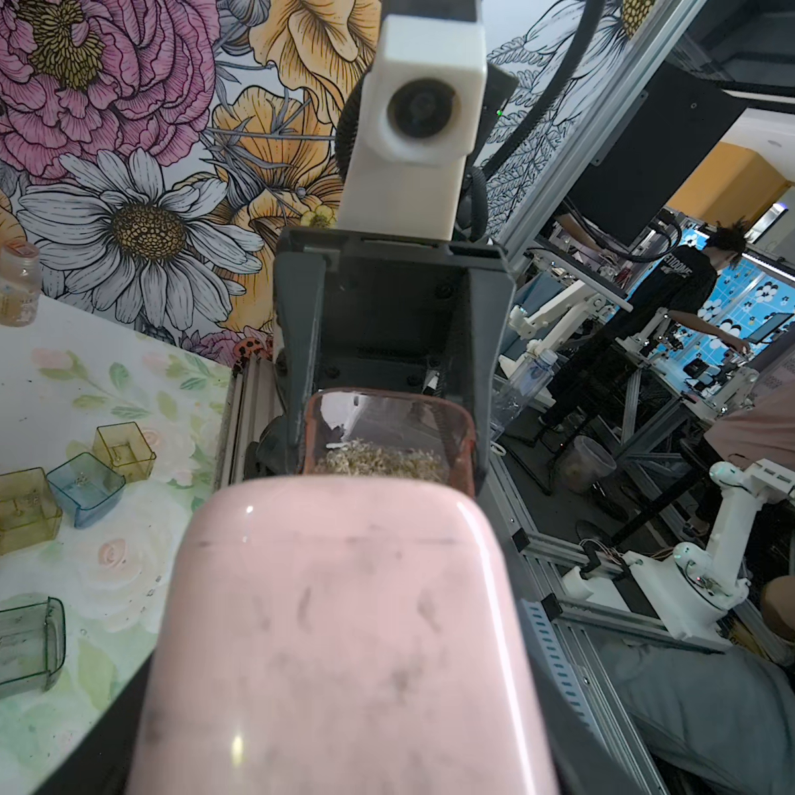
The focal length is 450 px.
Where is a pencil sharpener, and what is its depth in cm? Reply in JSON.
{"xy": [354, 640], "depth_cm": 5.5}
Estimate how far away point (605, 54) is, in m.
0.59
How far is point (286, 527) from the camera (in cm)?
6.5
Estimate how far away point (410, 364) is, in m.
0.21
